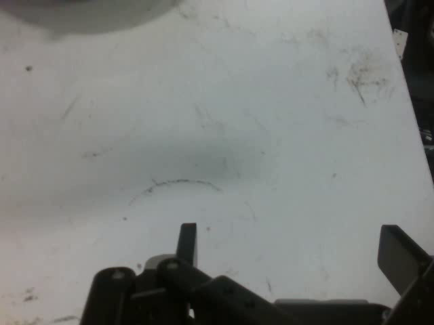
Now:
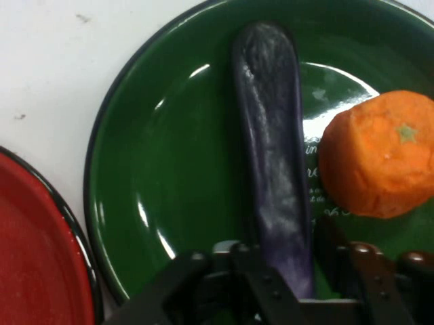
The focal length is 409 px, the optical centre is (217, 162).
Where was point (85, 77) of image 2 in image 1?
out of view
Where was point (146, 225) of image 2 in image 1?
out of view
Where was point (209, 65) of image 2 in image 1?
out of view
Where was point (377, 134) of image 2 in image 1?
out of view
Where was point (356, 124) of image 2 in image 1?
out of view
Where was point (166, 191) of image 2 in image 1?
out of view
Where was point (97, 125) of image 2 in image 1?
out of view
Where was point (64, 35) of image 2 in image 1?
out of view
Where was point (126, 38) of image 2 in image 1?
out of view
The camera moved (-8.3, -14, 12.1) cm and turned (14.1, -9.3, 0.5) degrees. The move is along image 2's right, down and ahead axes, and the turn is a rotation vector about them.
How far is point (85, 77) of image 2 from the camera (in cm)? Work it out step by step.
Match in image 1: out of view, so can't triangulate
Depth ~ 26.0 cm
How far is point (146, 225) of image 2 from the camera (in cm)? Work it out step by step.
Match in image 1: out of view, so can't triangulate
Depth ~ 22.7 cm
